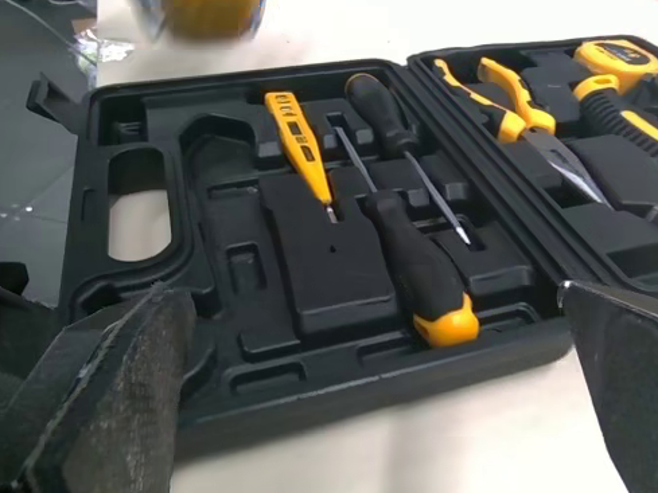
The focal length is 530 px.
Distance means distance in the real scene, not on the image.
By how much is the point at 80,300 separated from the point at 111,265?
1.8 centimetres

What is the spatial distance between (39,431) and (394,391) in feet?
0.427

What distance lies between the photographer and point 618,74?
331mm

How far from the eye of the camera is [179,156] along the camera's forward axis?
10.18 inches

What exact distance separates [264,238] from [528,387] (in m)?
0.122

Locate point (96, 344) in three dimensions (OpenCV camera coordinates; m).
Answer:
(-0.030, 0.013, 0.069)

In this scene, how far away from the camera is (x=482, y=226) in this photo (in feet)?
0.771

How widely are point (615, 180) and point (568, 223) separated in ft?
0.171

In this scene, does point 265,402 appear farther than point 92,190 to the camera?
No

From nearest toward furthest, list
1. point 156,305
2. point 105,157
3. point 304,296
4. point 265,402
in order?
1. point 156,305
2. point 265,402
3. point 304,296
4. point 105,157

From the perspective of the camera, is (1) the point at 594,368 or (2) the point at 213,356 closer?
(1) the point at 594,368

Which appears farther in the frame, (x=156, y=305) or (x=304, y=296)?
(x=304, y=296)

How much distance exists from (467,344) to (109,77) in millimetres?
325

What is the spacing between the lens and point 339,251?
8.51 inches

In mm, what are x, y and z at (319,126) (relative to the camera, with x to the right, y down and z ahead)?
(-6, -64, 284)

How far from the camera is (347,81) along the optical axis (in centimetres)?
33.1

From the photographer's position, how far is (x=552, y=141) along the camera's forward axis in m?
0.276

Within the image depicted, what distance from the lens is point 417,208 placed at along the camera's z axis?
242 millimetres

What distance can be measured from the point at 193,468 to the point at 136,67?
0.313m

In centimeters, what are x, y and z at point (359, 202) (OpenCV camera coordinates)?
(1.4, -2.1, 24.4)

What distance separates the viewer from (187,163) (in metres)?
0.270

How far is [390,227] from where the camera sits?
8.80 inches

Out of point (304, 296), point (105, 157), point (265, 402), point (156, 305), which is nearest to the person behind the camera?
point (156, 305)
